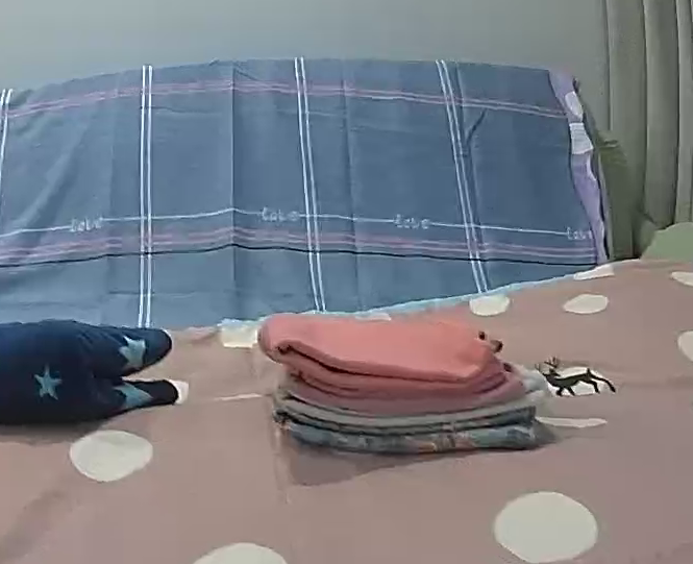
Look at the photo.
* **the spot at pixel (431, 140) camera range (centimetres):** 130
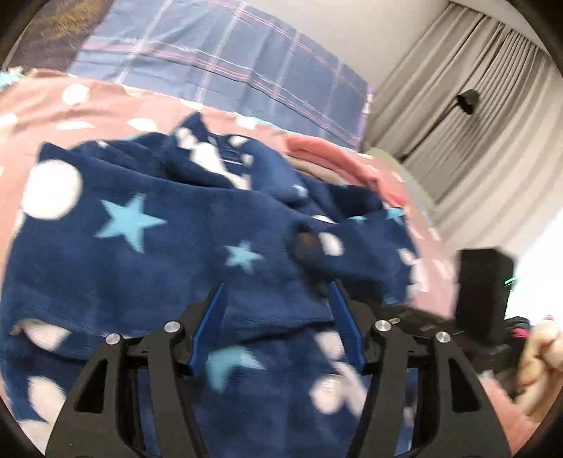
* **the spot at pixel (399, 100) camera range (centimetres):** 119
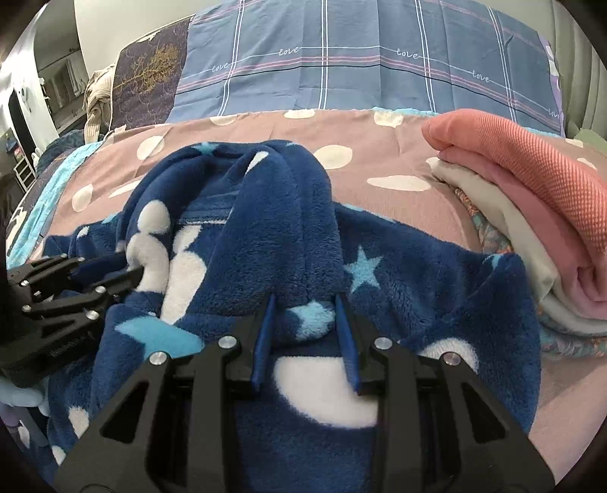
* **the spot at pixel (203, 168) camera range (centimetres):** 18
